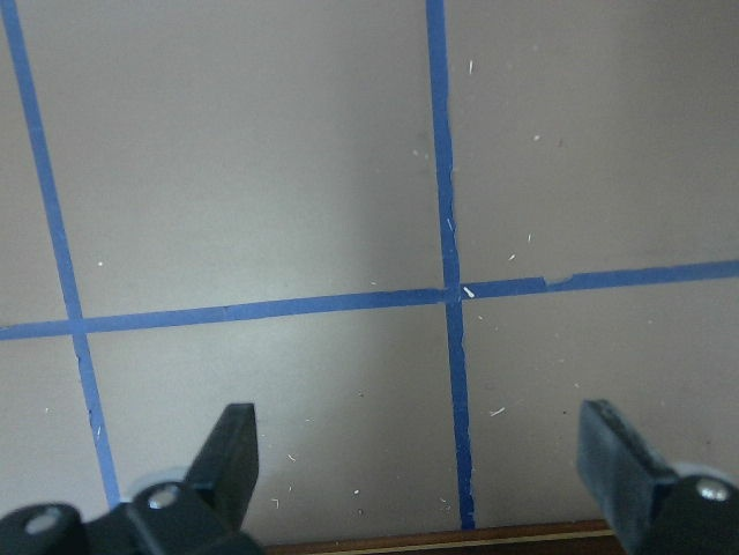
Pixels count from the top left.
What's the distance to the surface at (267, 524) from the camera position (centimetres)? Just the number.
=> 36.0
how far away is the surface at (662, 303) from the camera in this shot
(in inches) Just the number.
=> 12.5
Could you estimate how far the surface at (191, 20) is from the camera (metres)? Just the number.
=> 0.302
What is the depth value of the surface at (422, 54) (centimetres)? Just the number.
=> 29.8
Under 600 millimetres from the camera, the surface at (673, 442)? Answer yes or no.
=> Yes.
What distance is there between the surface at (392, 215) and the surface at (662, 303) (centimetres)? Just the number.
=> 16.7
